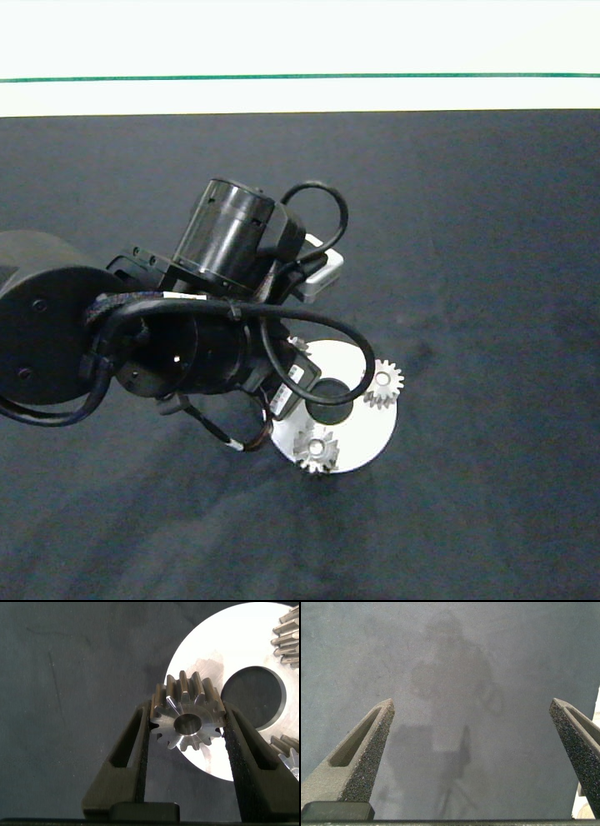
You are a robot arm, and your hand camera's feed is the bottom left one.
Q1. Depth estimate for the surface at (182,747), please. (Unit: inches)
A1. 4.6

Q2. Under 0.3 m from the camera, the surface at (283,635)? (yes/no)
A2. yes

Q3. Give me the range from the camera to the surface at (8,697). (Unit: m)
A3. 0.171

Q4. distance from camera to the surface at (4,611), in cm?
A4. 15.7

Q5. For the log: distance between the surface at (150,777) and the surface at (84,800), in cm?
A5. 11.1

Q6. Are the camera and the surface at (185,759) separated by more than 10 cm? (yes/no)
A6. yes

